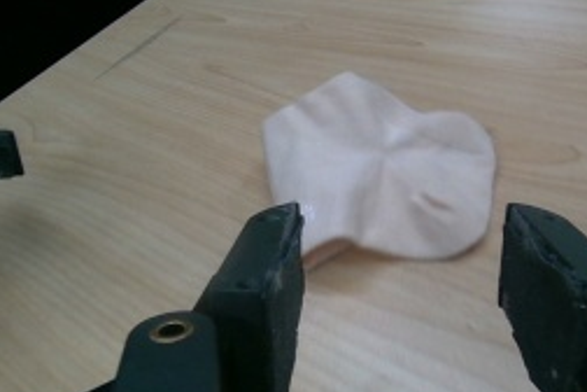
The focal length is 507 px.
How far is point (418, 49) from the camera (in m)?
0.301
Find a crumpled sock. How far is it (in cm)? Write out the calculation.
Position in the image: (383, 171)
Edges: (270, 173), (495, 160)
Size in pixels = sqrt((495 - 270)**2 + (173 - 160)**2) = 225 px
Physical size ~ 9.9 cm
Depth = focal length * physical size / size in pixels = 507 * 9.9 / 225 = 22.3 cm
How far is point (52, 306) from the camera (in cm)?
23.8
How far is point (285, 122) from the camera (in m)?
0.236
